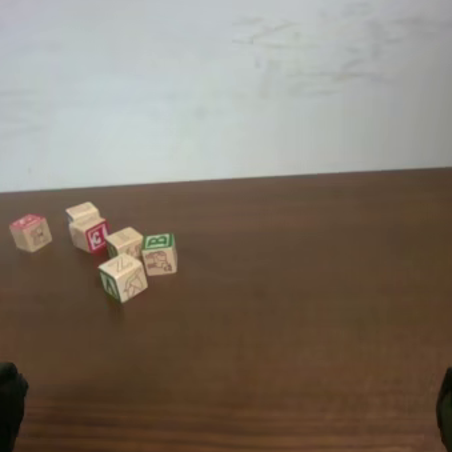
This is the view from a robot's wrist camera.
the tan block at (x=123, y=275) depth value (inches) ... 15.4
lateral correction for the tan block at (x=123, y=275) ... left
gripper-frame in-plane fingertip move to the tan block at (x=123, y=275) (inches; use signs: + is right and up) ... -3.8, -5.1
